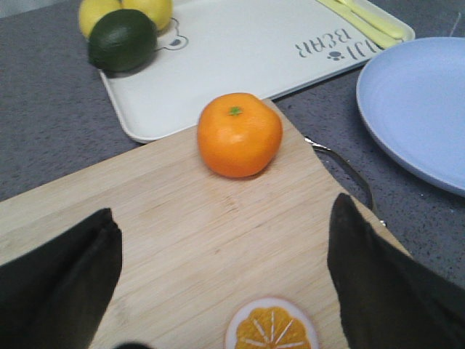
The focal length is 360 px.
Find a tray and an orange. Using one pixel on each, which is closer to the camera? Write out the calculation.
Tray: at (267, 49), depth ≈ 46.1 cm
Orange: at (240, 130), depth ≈ 28.7 cm
Comparison: 28.7 < 46.1
Closer to the camera: orange
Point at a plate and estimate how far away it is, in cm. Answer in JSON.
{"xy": [410, 87], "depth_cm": 39.6}
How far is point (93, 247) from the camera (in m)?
0.09
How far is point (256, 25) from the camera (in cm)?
49.8
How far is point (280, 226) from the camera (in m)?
0.29
